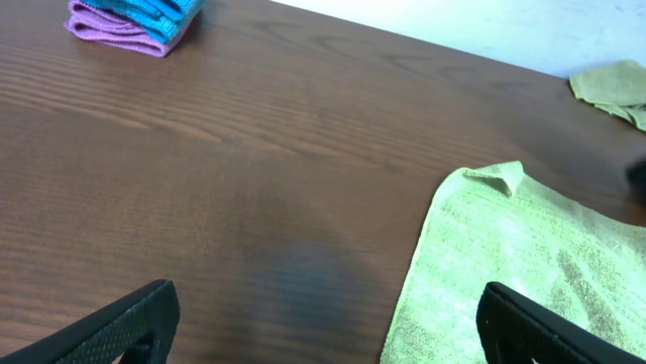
1. Is the cloth at (510, 234) still farther away than 100 mm along the line the tool tip is pointing?
yes
2. Horizontal alignment with the cloth at (510, 234) requires moving which way, left or right?
right
